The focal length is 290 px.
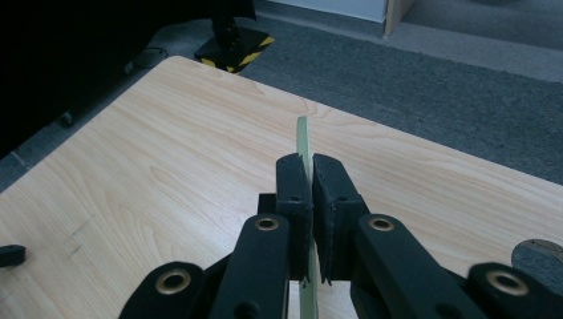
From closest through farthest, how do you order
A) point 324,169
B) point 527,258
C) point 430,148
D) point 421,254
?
point 421,254 → point 324,169 → point 527,258 → point 430,148

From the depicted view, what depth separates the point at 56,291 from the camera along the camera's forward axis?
0.934 ft

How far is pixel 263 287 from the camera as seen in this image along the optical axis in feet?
0.172

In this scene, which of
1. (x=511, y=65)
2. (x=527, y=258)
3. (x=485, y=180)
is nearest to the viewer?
(x=527, y=258)

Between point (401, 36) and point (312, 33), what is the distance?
431 mm

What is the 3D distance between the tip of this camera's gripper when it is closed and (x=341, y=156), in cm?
21.4

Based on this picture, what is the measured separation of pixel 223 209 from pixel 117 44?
123.4 cm

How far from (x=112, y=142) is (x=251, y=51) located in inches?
47.88

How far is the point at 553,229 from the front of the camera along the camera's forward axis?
9.48 inches

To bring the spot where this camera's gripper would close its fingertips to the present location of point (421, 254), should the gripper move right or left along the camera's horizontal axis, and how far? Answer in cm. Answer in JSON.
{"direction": "right", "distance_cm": 2.1}

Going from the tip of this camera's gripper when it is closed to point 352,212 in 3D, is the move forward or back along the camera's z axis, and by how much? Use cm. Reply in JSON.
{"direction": "back", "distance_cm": 3.3}

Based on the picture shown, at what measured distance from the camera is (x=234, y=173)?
1.078 ft

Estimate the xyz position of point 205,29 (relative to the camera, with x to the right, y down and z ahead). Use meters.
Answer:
(-0.443, -0.768, 1.693)

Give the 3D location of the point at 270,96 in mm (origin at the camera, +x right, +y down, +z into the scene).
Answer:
(-14, -87, 392)

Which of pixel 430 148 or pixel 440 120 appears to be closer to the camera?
pixel 430 148

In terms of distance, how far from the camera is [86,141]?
0.403m

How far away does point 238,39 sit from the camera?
1.501 m

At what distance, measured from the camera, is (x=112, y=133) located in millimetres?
403

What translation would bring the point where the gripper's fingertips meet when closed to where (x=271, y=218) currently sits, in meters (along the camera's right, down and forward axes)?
(-0.011, 0.007, -0.038)

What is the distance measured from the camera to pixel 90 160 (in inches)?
15.01

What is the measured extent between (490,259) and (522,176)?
0.095 meters

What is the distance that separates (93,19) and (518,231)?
1.380 meters

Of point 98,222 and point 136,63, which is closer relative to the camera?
point 98,222

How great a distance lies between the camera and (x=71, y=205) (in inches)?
13.53

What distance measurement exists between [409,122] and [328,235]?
43.06 inches

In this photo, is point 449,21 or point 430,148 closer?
point 430,148

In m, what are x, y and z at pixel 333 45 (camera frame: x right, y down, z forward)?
(0.261, -0.556, 1.398)
